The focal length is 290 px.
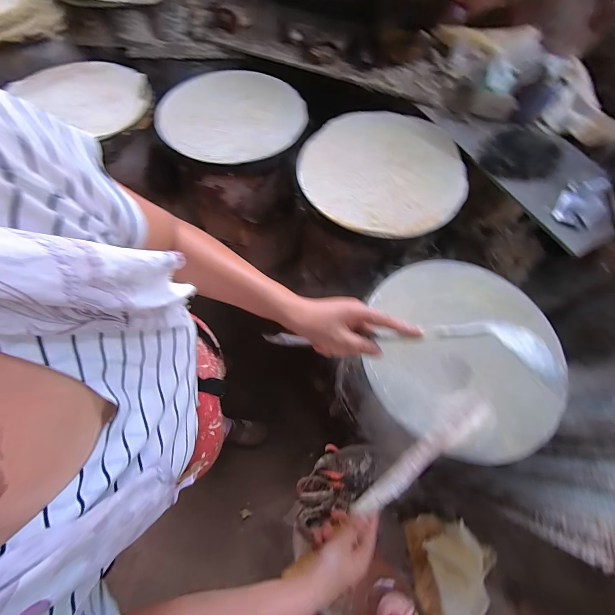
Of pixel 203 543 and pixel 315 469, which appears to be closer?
pixel 315 469

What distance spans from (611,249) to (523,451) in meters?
0.45

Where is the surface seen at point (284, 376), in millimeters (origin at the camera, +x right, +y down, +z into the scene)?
(-102, 300, 1261)

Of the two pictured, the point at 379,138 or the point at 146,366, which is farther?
the point at 379,138

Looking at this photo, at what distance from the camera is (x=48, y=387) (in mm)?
178

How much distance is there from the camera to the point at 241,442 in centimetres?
114.5

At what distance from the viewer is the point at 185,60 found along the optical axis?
0.92 metres

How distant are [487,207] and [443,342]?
1.722 ft

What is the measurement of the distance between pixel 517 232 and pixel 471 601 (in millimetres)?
872

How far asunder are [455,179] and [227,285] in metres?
0.56

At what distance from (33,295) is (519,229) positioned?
3.381 feet

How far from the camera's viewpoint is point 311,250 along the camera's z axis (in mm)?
781

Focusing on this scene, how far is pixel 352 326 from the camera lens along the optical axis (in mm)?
331

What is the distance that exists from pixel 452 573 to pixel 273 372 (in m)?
0.84

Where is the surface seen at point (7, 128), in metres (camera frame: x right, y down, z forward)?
(-0.170, -0.101, 0.164)

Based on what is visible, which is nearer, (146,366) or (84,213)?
(84,213)

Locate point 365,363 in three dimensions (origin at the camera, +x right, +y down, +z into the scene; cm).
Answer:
(10.4, 10.2, 52.2)

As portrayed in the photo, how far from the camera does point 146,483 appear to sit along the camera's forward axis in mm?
227

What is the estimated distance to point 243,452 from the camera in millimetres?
1226

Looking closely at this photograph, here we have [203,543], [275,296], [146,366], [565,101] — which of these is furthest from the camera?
[203,543]

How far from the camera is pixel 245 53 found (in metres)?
0.88

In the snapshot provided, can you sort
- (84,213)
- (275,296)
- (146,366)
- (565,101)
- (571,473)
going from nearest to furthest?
(84,213), (146,366), (275,296), (571,473), (565,101)

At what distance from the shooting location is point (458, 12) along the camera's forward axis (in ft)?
2.82
